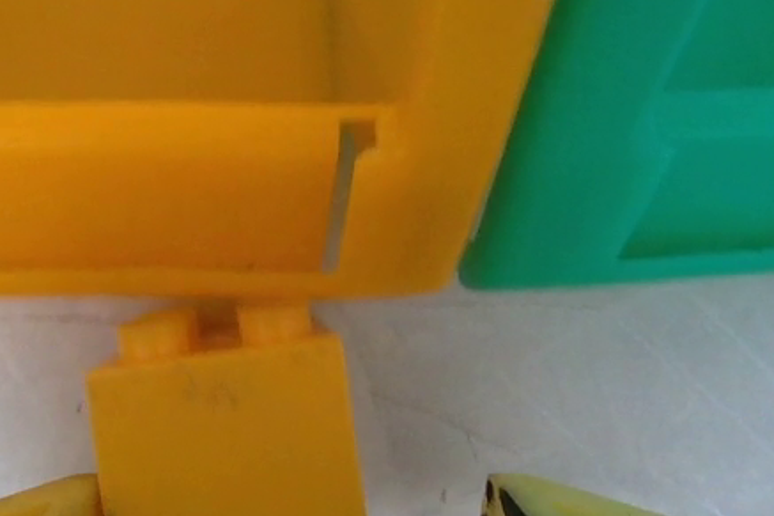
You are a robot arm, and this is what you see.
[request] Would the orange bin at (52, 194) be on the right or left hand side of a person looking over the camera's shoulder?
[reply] left
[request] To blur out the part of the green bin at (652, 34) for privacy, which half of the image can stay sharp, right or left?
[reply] left
